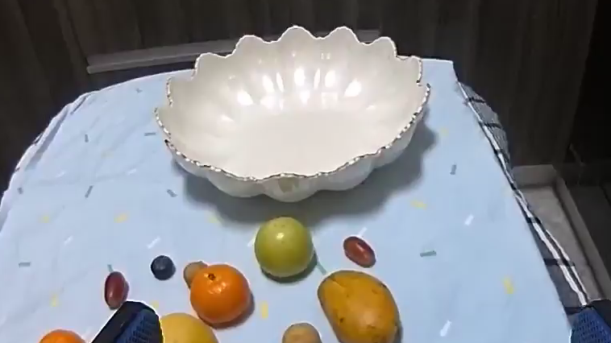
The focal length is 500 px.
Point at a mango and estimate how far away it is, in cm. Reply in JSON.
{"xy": [359, 312], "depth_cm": 33.4}
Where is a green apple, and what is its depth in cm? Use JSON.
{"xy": [284, 245], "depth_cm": 38.3}
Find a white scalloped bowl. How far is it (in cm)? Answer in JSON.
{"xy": [295, 121], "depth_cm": 57.4}
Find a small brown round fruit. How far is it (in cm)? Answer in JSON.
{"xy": [301, 342], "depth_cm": 33.1}
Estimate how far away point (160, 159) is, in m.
0.53
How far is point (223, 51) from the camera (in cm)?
87.2
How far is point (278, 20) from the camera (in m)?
0.86
